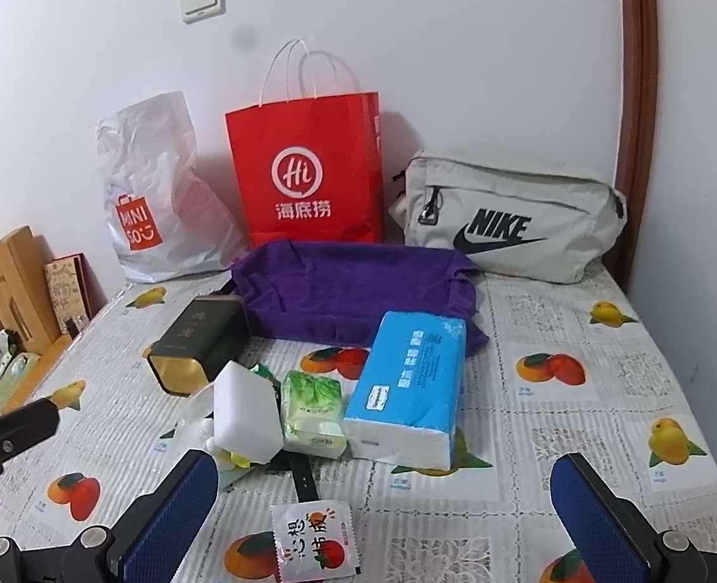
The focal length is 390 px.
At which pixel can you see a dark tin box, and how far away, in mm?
(200,343), 398 mm

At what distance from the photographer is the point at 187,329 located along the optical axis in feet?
1.381

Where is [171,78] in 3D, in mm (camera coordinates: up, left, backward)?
(442, 380, -652)

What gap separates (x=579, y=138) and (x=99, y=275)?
1169 millimetres

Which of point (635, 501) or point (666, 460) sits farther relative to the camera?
point (666, 460)

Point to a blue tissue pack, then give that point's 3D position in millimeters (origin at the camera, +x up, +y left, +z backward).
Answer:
(411, 388), at (-81, -44, -319)

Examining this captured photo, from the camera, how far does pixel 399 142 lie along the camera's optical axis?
0.691 metres

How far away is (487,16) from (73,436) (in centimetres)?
89.2

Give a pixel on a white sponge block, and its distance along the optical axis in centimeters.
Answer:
(246, 415), 28.6 centimeters

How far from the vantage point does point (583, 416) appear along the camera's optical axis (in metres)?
0.337

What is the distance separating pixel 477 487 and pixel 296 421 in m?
0.162

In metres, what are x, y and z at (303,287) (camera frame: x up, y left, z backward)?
(0.007, 0.083, -0.596)

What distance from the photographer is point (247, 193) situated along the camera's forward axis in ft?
2.122

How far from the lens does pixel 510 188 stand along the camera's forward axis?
1.825 feet

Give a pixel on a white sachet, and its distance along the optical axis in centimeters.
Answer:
(312, 539), 25.1 centimeters

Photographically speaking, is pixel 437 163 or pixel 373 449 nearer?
pixel 373 449

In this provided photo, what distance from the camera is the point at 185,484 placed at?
0.278 ft

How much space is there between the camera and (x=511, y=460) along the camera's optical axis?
1.001 feet

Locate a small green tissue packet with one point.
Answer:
[312, 412]

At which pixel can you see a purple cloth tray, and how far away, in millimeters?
(357, 289), 574 millimeters

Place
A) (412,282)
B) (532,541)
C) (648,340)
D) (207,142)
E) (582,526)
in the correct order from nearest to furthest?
(582,526) < (532,541) < (648,340) < (412,282) < (207,142)

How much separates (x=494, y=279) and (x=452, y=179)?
16.8 cm

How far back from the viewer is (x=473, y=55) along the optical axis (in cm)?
59.3
